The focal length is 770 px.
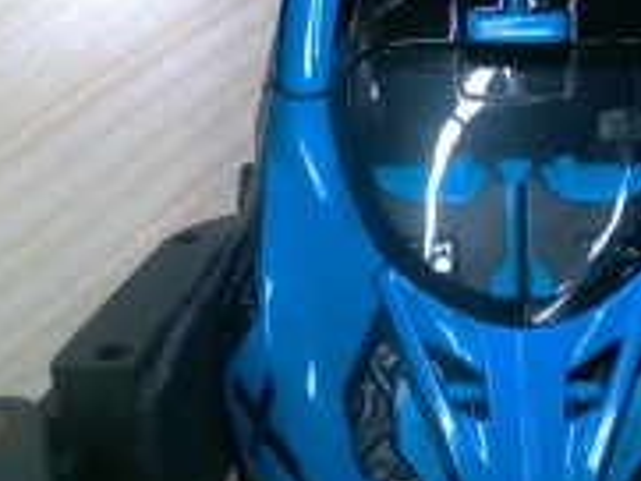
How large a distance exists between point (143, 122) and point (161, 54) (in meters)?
0.014

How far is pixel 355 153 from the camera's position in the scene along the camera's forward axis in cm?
8.1

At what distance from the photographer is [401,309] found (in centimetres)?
7.5

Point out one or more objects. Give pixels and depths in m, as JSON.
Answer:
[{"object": "car", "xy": [515, 235], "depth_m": 0.076}]

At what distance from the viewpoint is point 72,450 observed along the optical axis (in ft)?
0.225

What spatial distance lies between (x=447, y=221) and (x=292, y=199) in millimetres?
16

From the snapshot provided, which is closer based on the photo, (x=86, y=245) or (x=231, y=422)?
(x=231, y=422)

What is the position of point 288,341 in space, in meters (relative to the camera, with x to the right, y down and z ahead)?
(-0.003, 0.010, 0.076)

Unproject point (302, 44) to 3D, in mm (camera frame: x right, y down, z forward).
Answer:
(-2, -23, 89)

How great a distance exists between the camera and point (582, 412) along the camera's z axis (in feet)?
0.225

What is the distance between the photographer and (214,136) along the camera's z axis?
129mm

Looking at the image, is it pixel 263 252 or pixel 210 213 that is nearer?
pixel 263 252

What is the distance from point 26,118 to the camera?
5.30 inches

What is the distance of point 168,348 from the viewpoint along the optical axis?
0.235 feet

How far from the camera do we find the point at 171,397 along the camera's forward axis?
7.0 cm

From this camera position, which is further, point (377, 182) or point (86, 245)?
point (86, 245)

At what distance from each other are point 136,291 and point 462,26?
4.3cm
